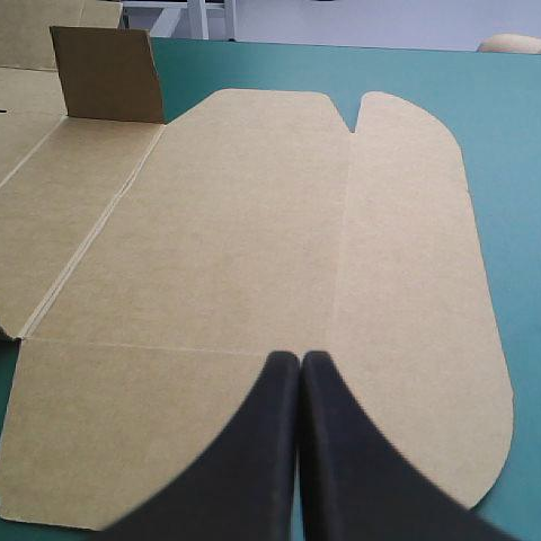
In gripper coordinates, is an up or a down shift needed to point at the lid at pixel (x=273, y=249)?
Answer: down
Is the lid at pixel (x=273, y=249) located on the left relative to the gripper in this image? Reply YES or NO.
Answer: YES
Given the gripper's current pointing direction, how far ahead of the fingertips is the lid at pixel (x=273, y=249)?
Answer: 27.7 cm
